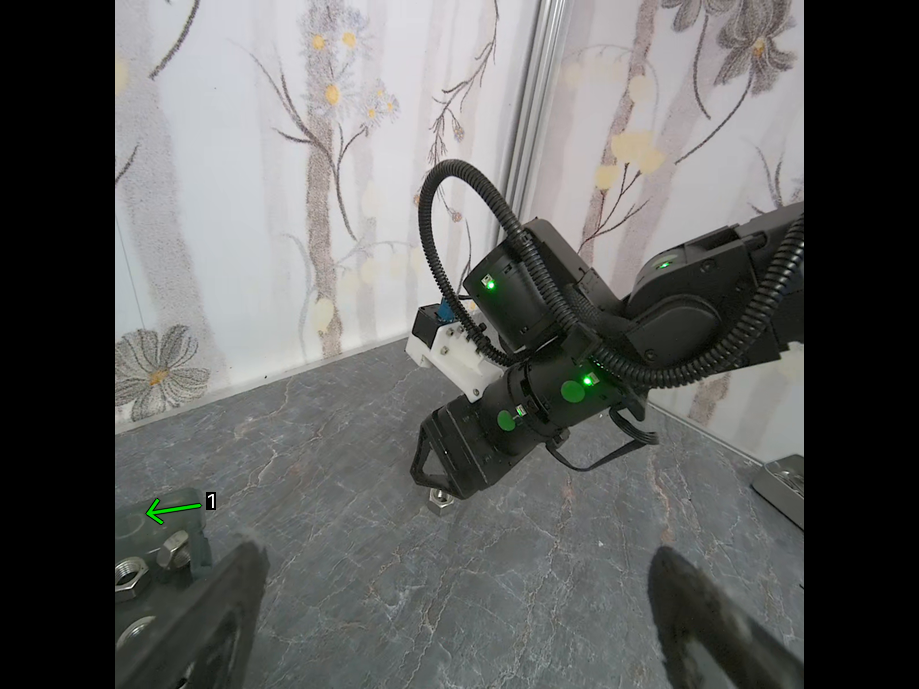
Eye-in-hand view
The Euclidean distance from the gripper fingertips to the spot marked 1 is 29.0 centimeters.
